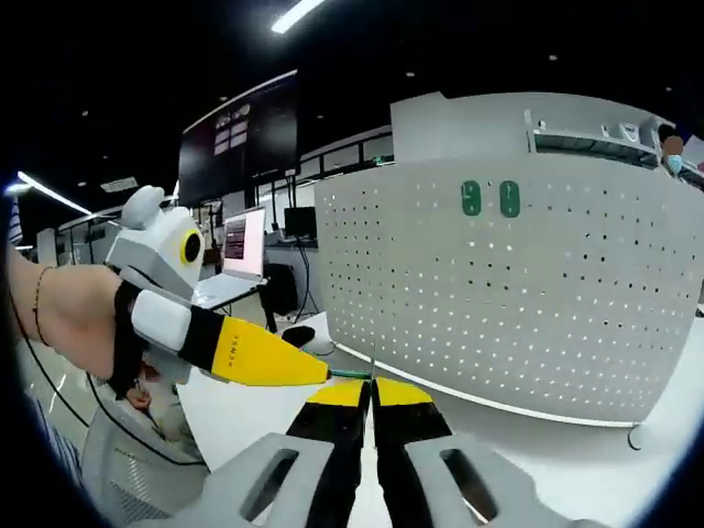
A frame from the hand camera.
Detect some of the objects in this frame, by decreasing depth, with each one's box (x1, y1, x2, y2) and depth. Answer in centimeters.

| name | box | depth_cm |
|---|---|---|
| black computer monitor | [284, 207, 317, 239] | 281.1 |
| silver laptop | [222, 207, 266, 282] | 74.9 |
| black computer mouse | [282, 326, 316, 348] | 55.9 |
| black computer monitor | [178, 75, 297, 207] | 54.7 |

